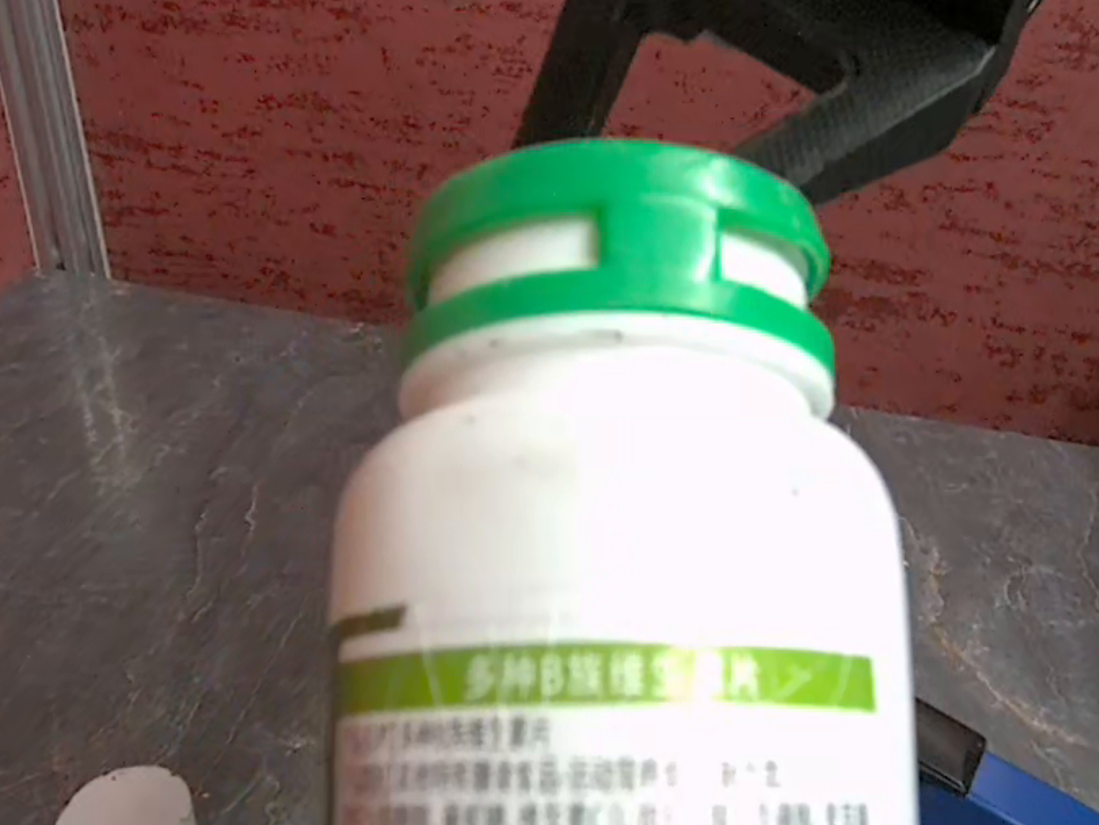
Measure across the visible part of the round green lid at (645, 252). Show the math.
Real span ≈ 3.7 cm
Edges: (410, 245), (830, 259)
Apparent span = sqrt((830 - 410)^2 + (259 - 245)^2) = 420 px
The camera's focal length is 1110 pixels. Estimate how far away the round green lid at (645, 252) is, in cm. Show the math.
Distance from the camera = focal length * real span / apparent span = 1110 * 3.7 / 420 = 9.8 cm
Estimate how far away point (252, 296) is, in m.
0.792
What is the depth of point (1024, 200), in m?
0.629
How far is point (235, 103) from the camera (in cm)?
72.6
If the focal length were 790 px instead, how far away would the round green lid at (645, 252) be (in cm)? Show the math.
Distance from the camera = focal length * real span / apparent span = 790 * 3.7 / 420 = 7.0 cm
